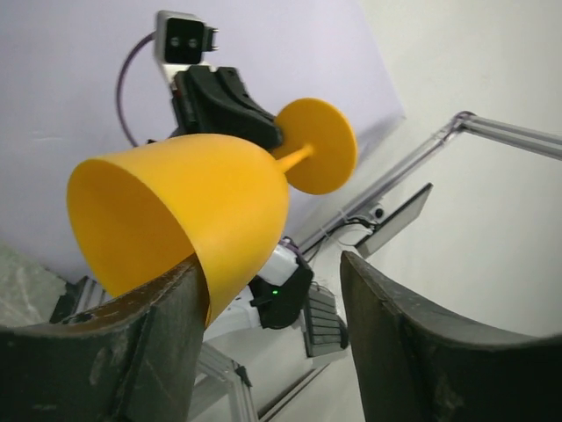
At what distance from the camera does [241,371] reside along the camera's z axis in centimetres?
107.8

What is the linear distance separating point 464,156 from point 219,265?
1.14 metres

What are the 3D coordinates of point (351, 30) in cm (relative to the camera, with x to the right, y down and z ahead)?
(16.2, -41.4, 77.3)

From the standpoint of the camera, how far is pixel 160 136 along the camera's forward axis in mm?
699

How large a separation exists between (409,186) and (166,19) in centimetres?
89.5

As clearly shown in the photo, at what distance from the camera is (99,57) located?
1.975 feet

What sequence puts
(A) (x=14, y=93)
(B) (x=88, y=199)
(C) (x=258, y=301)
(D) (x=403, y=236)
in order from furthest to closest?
(D) (x=403, y=236) > (A) (x=14, y=93) > (C) (x=258, y=301) > (B) (x=88, y=199)

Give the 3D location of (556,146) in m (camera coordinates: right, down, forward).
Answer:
(0.508, -0.123, 0.626)

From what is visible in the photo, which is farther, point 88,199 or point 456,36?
point 456,36

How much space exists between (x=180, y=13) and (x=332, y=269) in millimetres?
936

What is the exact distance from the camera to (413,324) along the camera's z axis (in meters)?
0.07

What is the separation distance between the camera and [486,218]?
125.7 cm

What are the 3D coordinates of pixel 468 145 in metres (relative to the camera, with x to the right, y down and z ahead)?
(0.586, -0.211, 1.061)

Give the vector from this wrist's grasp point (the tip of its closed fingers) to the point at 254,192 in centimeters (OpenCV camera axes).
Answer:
(-1.3, -2.8, 0.5)

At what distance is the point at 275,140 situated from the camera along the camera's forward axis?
0.867 feet

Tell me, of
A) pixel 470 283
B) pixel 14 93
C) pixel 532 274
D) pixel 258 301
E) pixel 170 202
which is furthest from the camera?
pixel 532 274

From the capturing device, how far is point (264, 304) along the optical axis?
0.54 meters

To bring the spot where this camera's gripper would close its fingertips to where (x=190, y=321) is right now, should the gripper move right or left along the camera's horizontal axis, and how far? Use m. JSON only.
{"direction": "left", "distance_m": 0.030}

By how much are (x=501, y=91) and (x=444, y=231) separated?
0.48 m

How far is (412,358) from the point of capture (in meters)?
0.07

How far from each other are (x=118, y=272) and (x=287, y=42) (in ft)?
2.26

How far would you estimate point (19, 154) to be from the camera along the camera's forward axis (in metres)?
0.63

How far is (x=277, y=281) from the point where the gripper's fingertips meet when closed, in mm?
381

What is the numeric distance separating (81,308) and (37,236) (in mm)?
173

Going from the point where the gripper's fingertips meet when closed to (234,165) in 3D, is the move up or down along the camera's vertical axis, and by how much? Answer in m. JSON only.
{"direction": "up", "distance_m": 0.040}

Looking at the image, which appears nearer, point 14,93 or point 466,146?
point 14,93

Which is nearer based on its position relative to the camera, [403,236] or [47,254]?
[47,254]
